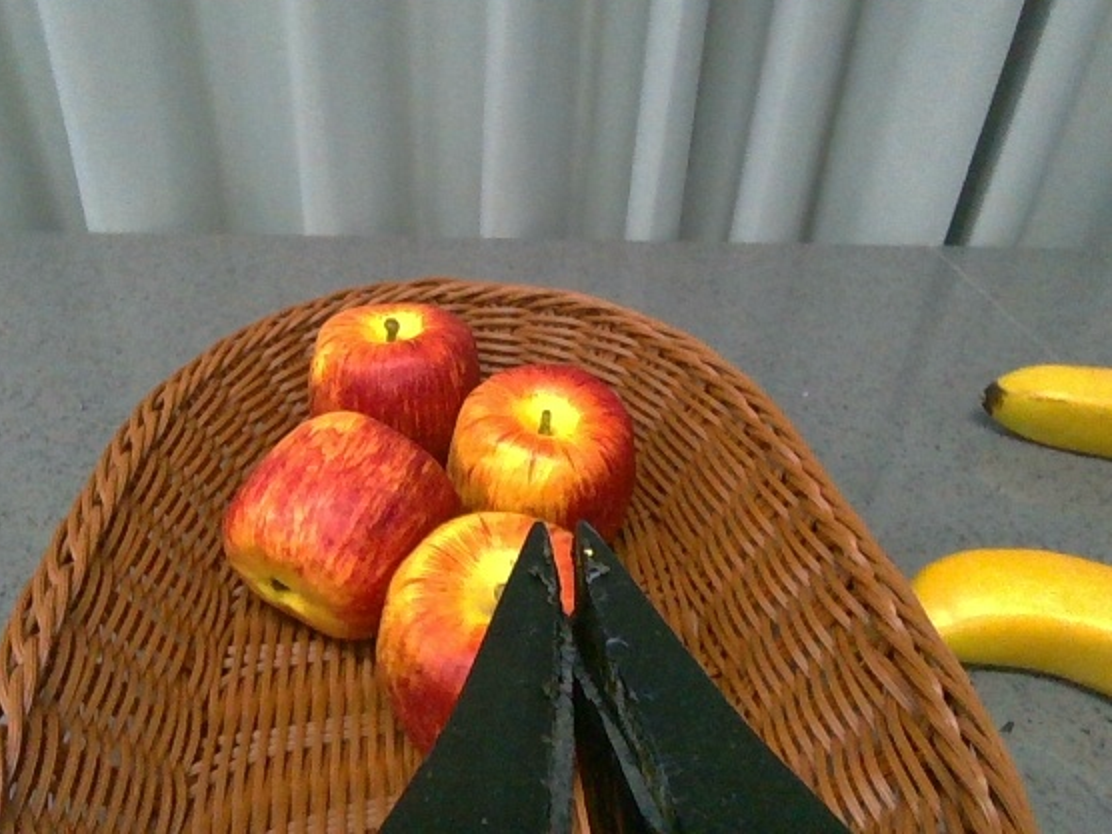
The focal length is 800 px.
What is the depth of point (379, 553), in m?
0.238
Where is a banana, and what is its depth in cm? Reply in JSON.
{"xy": [1025, 609], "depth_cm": 26.0}
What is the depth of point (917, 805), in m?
0.180
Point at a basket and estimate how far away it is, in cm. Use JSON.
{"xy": [149, 699], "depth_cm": 22.9}
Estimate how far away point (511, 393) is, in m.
0.276
